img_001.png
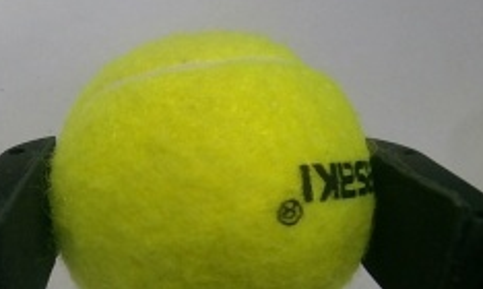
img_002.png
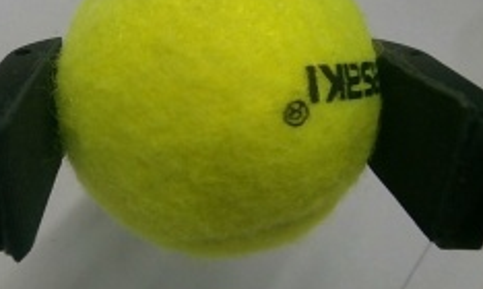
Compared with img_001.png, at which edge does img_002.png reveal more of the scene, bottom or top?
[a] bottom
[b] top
a

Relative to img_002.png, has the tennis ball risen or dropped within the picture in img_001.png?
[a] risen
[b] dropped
b

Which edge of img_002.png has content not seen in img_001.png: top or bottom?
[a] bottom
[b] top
a

